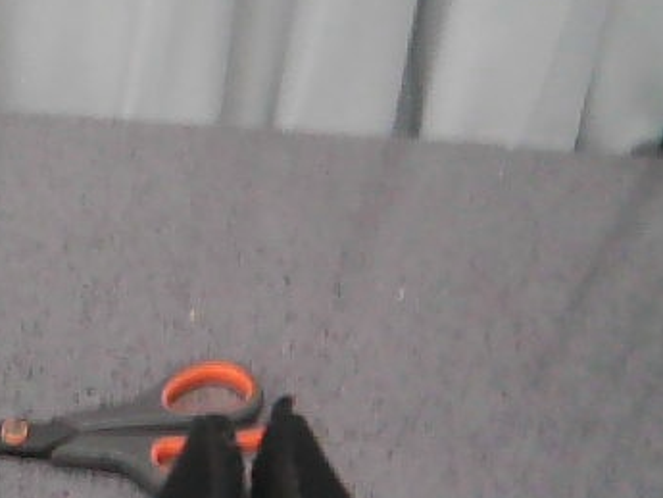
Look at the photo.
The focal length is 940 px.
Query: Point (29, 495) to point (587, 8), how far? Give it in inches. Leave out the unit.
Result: 20.0
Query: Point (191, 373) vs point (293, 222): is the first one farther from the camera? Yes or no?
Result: No.
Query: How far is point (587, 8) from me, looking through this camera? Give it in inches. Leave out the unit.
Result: 26.8
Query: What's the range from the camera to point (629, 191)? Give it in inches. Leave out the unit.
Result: 27.9
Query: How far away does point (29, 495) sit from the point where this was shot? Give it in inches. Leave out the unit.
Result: 14.2
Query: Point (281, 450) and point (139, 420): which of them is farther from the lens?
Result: point (139, 420)
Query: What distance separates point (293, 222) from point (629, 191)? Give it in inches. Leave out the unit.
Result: 11.0
